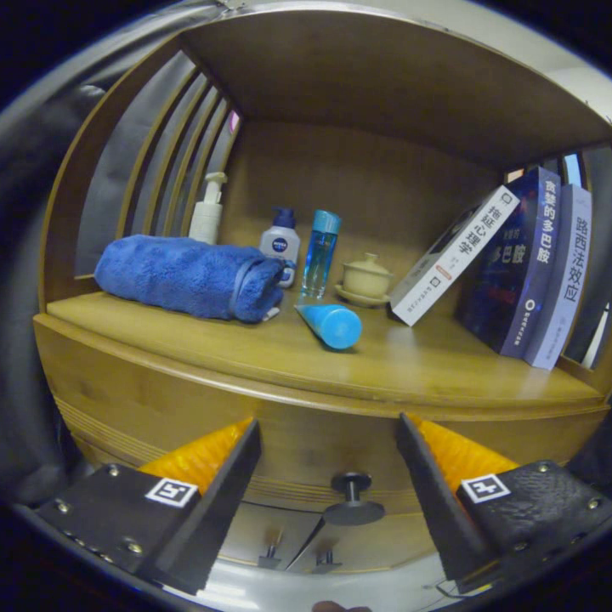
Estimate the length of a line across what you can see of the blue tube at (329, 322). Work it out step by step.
Real size ~ 3.1 cm
Endpoints: (315, 334), (349, 308)
Apparent size = sqrt((349 - 315)**2 + (334 - 308)**2) = 43 px
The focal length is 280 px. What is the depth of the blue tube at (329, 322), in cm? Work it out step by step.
Distance from the camera = focal length * real size / apparent size = 280 * 3.1 / 43 = 20.2 cm
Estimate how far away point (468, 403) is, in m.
0.16
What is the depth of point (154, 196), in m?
0.25
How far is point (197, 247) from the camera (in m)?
0.22
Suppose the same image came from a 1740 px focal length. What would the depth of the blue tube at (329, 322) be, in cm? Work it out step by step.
Distance from the camera = focal length * real size / apparent size = 1740 * 3.1 / 43 = 125.4 cm
